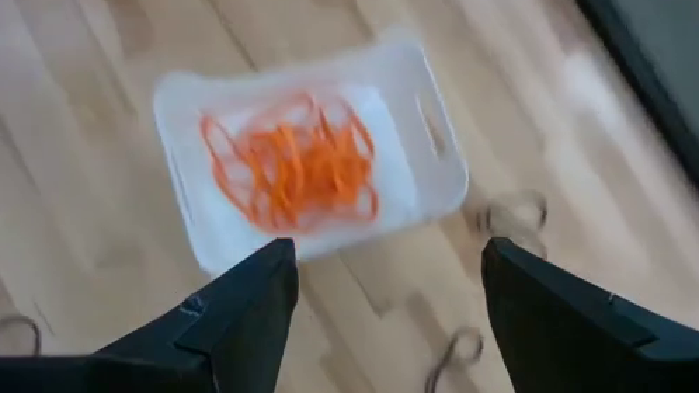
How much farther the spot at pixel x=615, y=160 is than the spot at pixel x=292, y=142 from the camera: 0.10 m.
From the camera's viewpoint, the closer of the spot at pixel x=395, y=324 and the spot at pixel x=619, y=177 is the spot at pixel x=395, y=324.
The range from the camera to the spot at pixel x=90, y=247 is 0.34 m.
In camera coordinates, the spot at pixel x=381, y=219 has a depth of 0.39 m.
